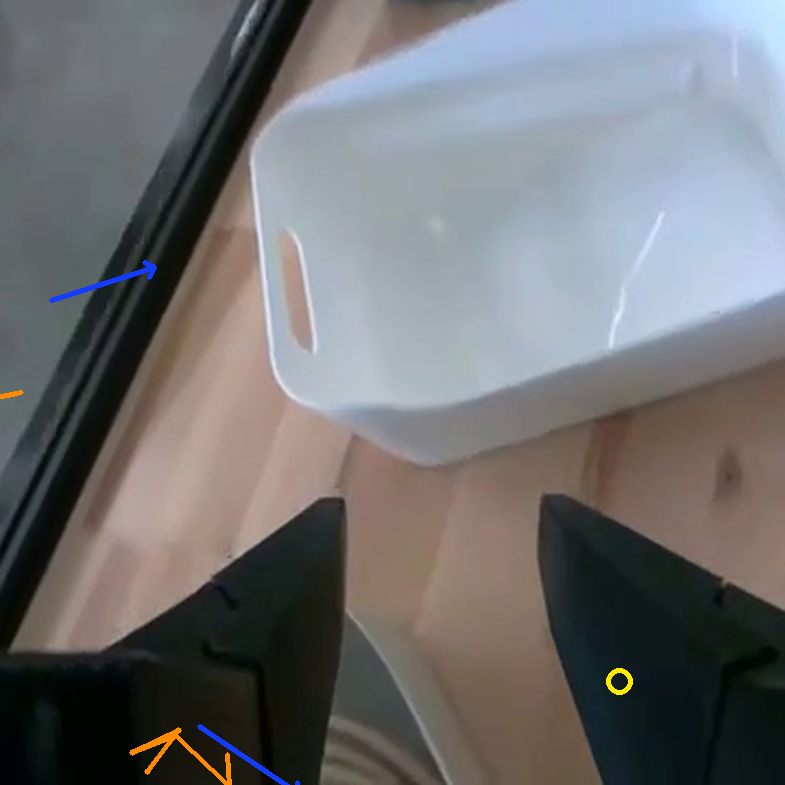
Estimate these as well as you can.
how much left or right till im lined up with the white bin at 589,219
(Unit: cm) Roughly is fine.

right by 8

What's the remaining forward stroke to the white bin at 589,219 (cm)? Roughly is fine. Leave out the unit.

21

